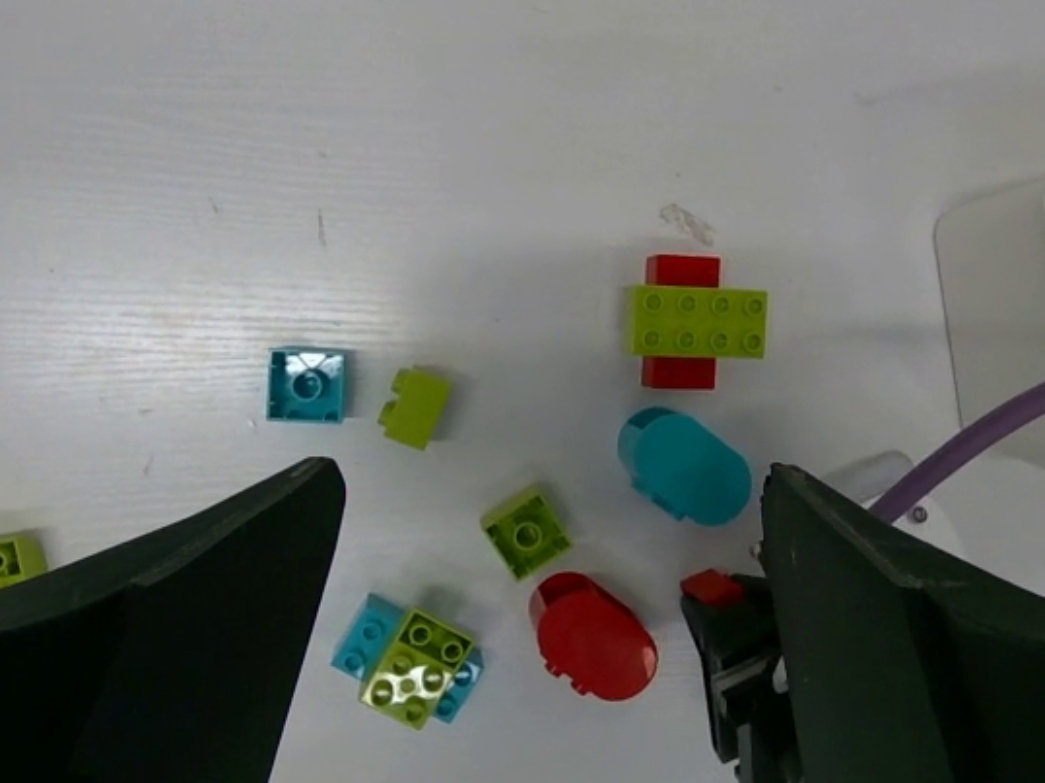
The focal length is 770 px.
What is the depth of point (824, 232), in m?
0.392
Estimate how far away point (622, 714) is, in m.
0.393
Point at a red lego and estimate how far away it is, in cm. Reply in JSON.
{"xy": [595, 644], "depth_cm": 35.4}
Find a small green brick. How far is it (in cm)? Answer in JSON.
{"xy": [676, 319], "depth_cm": 34.1}
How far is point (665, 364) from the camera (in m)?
0.361
